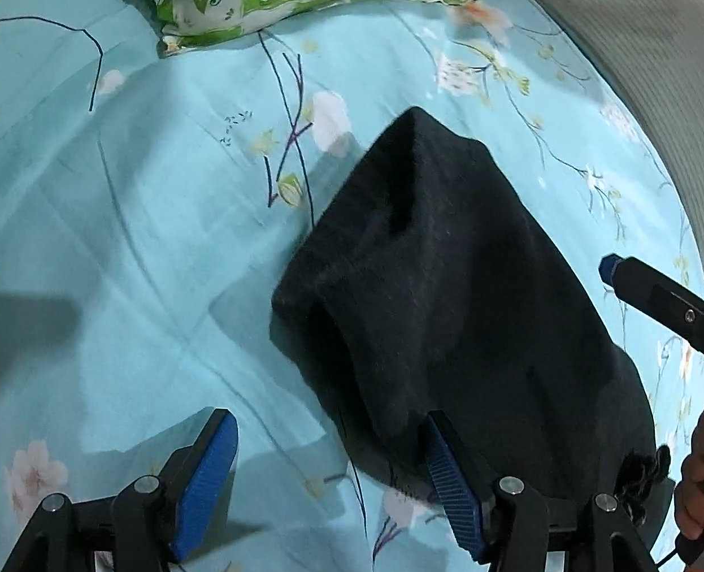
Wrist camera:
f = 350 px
1. Find the distance between the bed at pixel (54, 228) and the camera.
~10.8 cm
2. Estimate depth: pixel (363, 495).
~13.7 cm
3. What's the z-distance of pixel (492, 426) from the camera?
~16.3 cm
4. How far is pixel (572, 208) from where the picture was taken?
~27.1 cm
